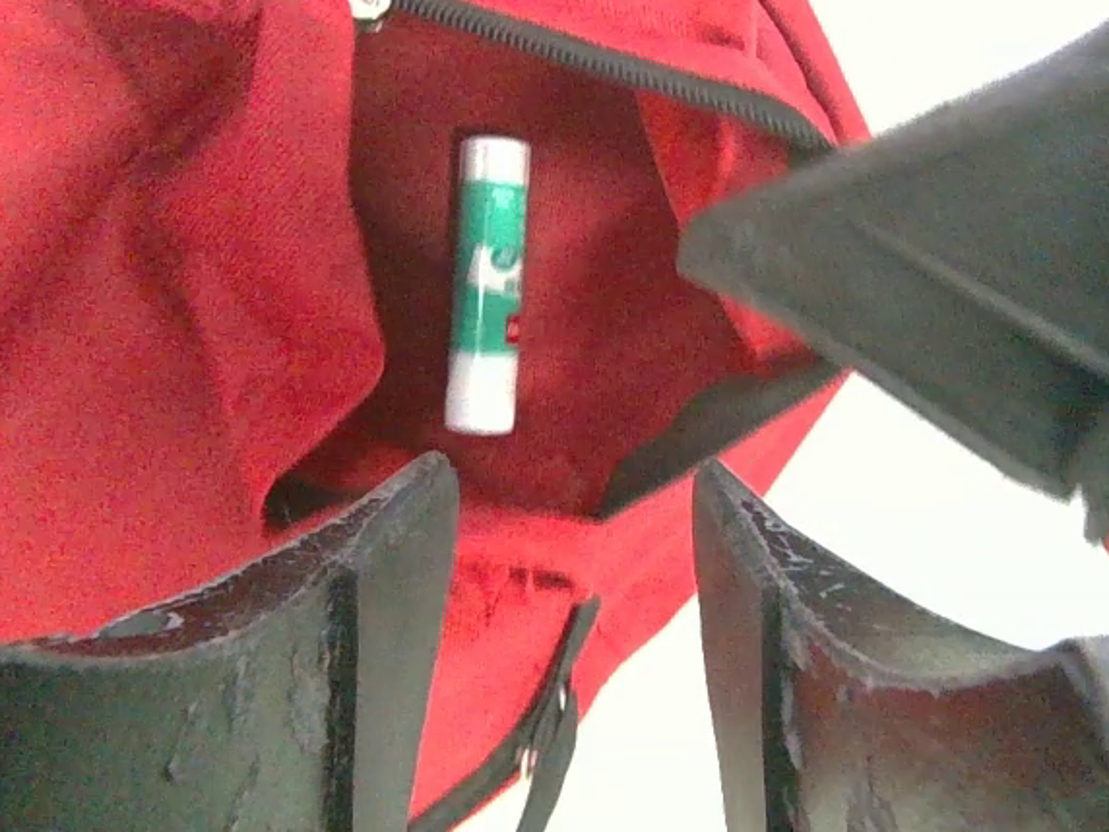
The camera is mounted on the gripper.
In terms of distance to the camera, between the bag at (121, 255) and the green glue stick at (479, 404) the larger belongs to the green glue stick.
